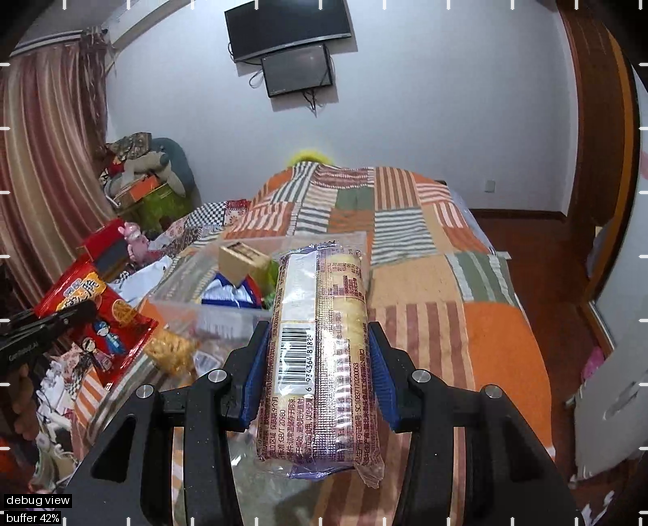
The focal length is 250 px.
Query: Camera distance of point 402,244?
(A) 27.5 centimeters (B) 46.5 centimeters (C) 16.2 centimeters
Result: B
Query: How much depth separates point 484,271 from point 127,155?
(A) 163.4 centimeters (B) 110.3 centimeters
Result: B
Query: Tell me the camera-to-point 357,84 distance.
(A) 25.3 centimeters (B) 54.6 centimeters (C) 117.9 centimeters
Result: C
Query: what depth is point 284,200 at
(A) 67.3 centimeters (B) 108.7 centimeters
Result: A
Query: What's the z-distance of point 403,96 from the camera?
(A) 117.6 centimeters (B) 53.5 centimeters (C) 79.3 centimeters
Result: A
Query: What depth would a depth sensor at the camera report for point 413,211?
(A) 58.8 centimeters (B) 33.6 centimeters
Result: A
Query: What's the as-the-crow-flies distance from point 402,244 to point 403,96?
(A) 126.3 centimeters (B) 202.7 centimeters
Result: A
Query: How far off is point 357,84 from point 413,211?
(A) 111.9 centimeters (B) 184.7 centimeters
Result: A
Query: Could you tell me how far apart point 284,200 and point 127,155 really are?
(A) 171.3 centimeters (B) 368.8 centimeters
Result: A
